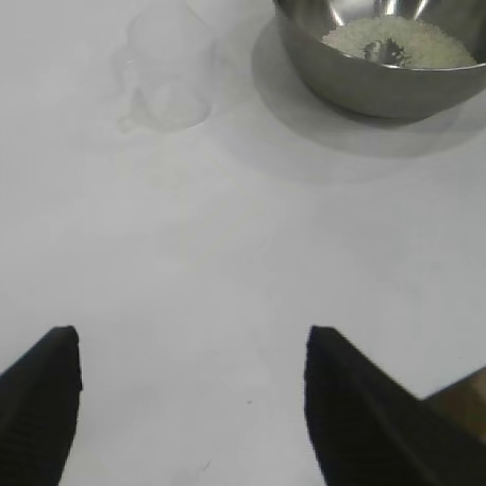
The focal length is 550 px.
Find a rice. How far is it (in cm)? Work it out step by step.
Position in the image: (428, 48)
Endpoints: (337, 28), (471, 56)
Size in pixels = √((471 - 337)² + (56 - 28)²) = 137 px
Actual size ≈ 11.6 cm
Distance = focal length · actual size / size in pixels = 550 · 11.6 / 137 = 46.6 cm
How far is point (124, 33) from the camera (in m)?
0.52
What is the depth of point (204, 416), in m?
0.32
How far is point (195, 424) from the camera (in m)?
0.32
